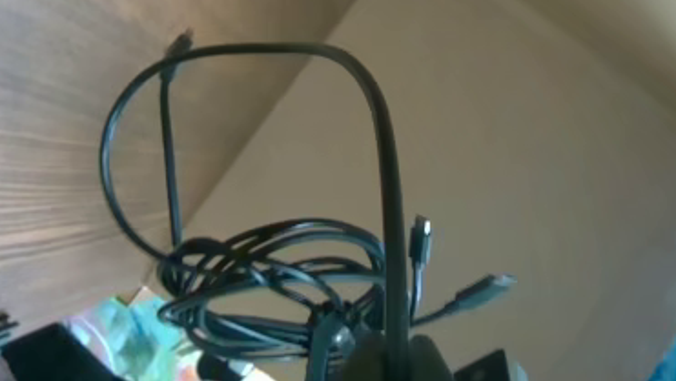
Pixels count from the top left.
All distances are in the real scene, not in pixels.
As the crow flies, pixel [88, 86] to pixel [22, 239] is 18.3cm.
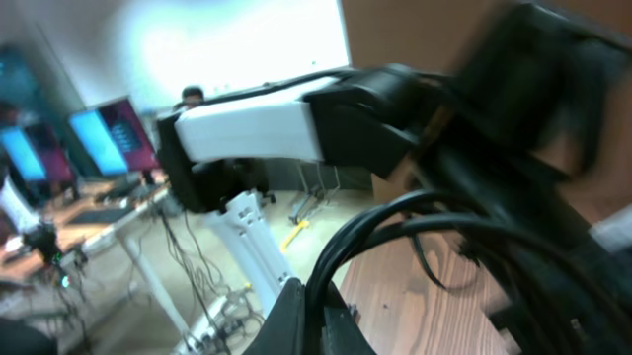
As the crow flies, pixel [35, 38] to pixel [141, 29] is 126.9cm.
